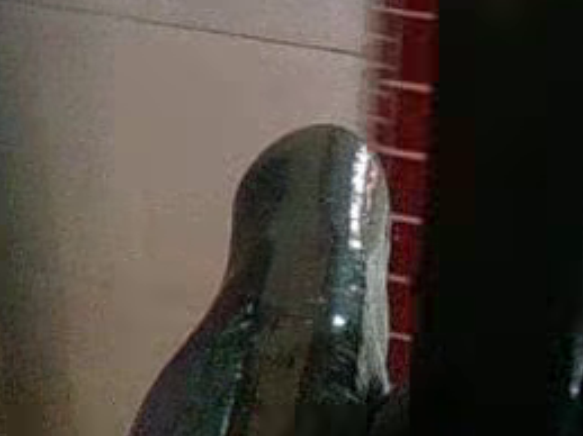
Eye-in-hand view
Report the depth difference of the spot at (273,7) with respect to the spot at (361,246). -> I'd say 22.5 in.
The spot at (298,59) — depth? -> Close to 25.8 in.
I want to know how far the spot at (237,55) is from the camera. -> That's 26.6 in.
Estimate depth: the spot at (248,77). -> It's about 26.8 in away.
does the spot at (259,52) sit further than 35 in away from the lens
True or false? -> False
